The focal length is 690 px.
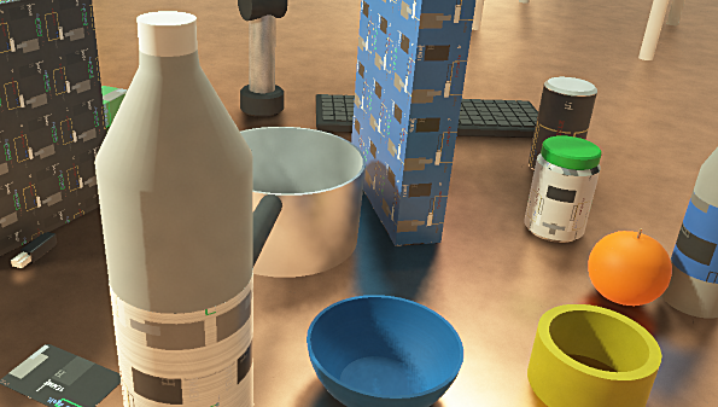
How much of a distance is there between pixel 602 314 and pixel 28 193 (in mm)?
566

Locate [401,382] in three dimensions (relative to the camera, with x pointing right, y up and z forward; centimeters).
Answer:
(3.4, -14.6, 57.1)

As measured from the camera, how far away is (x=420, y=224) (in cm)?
75.7

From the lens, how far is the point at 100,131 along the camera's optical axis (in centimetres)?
75.9

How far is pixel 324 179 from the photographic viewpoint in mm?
812

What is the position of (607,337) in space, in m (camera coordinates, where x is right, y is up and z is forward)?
(0.211, -0.114, 0.608)

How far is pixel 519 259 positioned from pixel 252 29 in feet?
1.740

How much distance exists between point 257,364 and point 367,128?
0.356 metres

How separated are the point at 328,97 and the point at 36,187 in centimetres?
53.1

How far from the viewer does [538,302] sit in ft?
2.268

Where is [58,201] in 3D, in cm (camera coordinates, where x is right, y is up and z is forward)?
(-32.8, 0.3, 73.5)

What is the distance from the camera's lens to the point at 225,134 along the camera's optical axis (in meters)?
0.369

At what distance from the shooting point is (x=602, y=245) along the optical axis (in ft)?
2.248

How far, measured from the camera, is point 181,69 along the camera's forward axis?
351 millimetres

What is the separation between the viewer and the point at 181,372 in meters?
0.407

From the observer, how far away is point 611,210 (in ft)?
2.867
